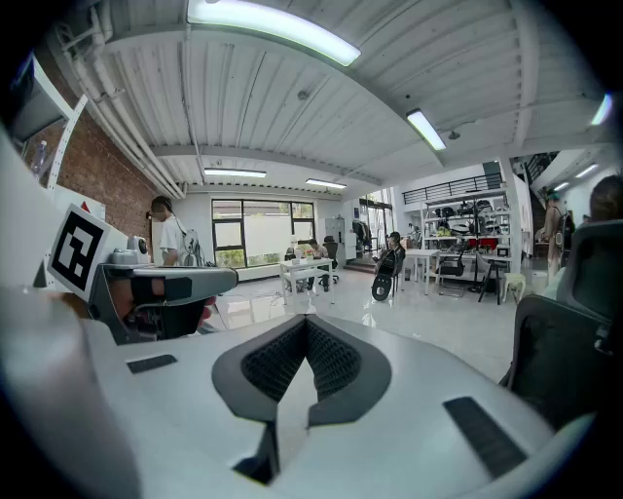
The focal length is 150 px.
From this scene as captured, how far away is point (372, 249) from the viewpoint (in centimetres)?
589.3

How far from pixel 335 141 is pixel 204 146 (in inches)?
89.68

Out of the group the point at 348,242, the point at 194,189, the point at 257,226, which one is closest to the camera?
the point at 194,189

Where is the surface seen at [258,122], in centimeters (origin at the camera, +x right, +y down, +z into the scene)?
(-71.4, -177.7, 170.7)

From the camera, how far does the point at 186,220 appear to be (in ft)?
11.03

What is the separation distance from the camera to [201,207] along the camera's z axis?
3.58m

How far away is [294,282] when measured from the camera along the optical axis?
2115mm

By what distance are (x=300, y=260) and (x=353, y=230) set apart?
3.96m

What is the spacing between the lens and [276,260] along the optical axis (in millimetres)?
4915

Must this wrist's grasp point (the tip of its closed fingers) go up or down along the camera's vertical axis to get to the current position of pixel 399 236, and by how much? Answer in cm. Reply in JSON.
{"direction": "up", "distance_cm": 21.5}

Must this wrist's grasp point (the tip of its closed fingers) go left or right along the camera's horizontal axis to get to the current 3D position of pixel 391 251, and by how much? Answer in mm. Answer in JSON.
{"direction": "right", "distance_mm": 1389}

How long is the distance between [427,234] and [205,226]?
573.6 centimetres

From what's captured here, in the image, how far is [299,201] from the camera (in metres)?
5.29

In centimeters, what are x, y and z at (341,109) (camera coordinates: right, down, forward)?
(45.1, -183.9, 155.6)

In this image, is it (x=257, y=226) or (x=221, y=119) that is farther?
(x=257, y=226)

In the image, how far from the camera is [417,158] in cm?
267.9

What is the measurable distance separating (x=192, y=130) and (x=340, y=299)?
358.6 cm

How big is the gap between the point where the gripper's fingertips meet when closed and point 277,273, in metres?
4.78

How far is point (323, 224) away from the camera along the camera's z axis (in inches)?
199.06

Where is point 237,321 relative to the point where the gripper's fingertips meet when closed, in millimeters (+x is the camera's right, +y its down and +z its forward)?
(-1067, 1095, 1862)

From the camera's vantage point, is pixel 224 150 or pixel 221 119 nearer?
pixel 221 119

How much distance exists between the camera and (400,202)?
17.576 ft

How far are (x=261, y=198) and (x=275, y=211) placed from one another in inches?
26.34

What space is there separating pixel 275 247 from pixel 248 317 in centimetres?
300.1

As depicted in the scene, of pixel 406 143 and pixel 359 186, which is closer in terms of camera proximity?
pixel 406 143

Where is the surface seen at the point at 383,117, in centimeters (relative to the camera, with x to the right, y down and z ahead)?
(110.5, -188.2, 162.3)

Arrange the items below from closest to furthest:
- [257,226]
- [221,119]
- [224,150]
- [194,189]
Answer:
[221,119] < [224,150] < [194,189] < [257,226]
